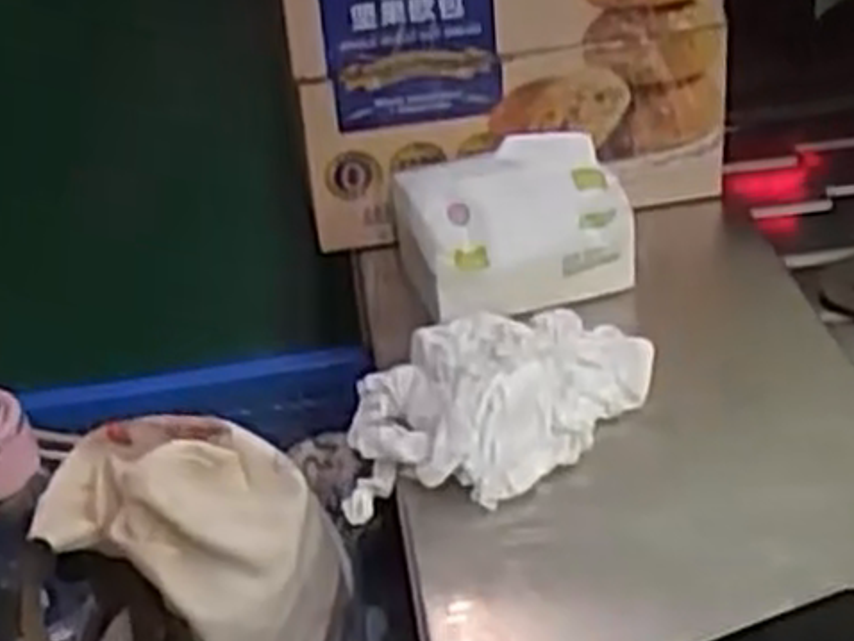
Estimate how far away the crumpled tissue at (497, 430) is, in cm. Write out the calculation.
Endpoints: (350, 428), (650, 389)
True size ≈ 15.6 cm
Size in the image = √((650 − 350)² + (428 − 389)²) = 303 px
Focal length ≈ 1340 px
Distance from the camera = focal length × true size / size in the image = 1340 × 15.6 / 303 = 69.0 cm
